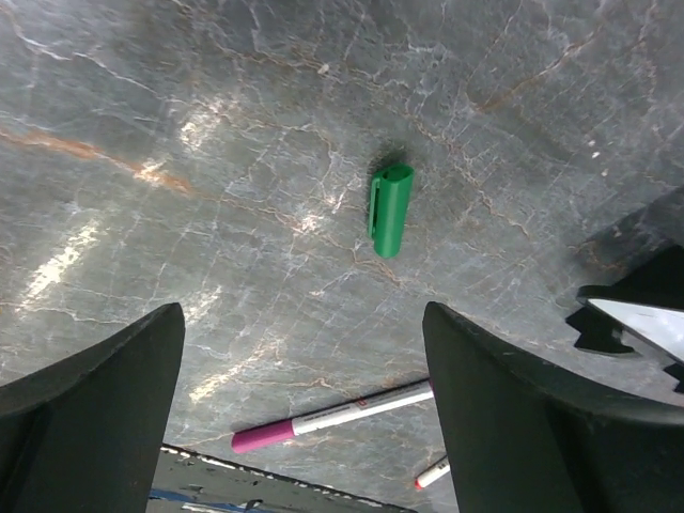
Distance from camera to the tabletop at <169, 129>: does it exceed 7.3 cm? yep
How far does the camera sit from the spot at pixel <123, 217>? I need it in centimetres. Round it. Close to 17 cm.
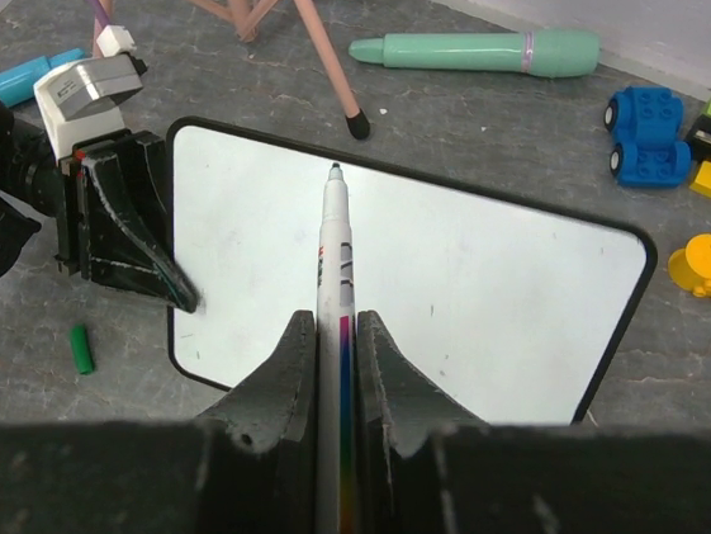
Distance from camera to the spot at pixel <273, 253>: does it exceed 20 cm? yep
How far does the camera sit from the whiteboard at <483, 296>? I need it in centimetres. Round it. Close to 33 cm.
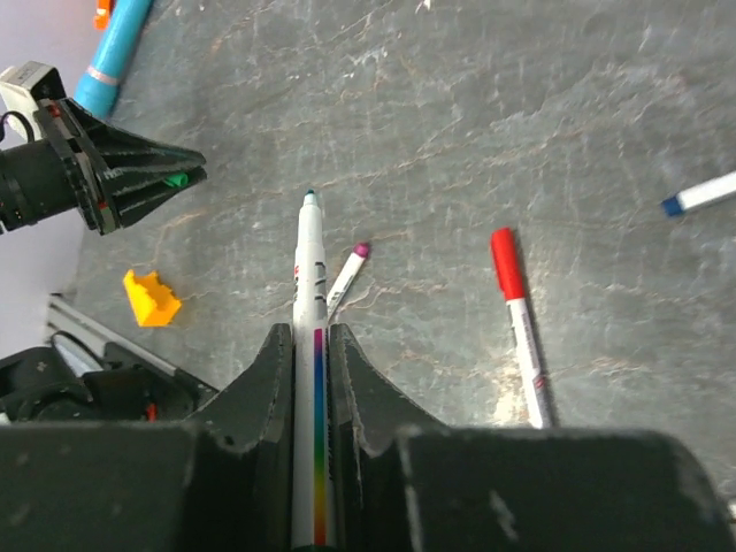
Distance from camera to the white marker at <308, 263>: does it exceed 20 cm? nope
How far does the camera sit from the spot at pixel <162, 43>? I need it in centimetres. Round it. Close to 55 cm.
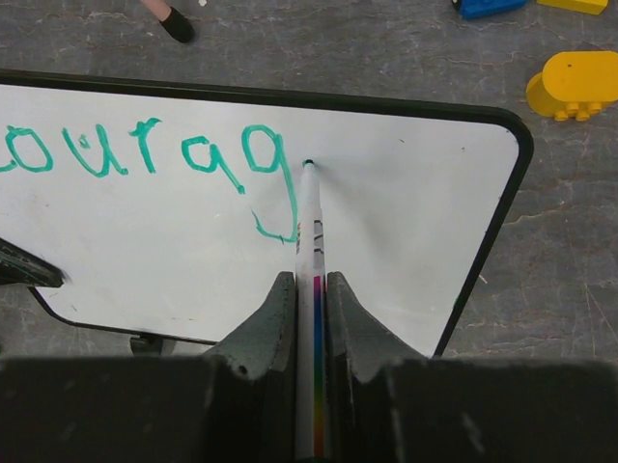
Distance from camera to the white marker at <309, 231>: does it exceed 7 cm? yep
How far does the camera sit from the spot at pixel <323, 416>? I need it in centimetres. Round it. Close to 9 cm.
